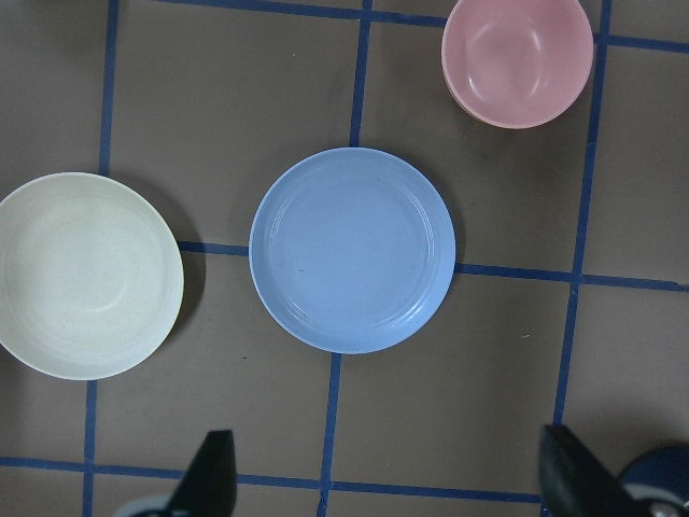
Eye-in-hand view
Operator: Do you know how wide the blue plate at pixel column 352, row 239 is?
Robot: 20.2 cm
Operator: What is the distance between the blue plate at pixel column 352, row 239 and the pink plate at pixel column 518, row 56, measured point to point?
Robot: 24.1 cm
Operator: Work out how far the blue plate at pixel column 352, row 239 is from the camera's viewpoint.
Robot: 50.5 cm
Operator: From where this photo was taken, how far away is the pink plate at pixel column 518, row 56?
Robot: 48.8 cm
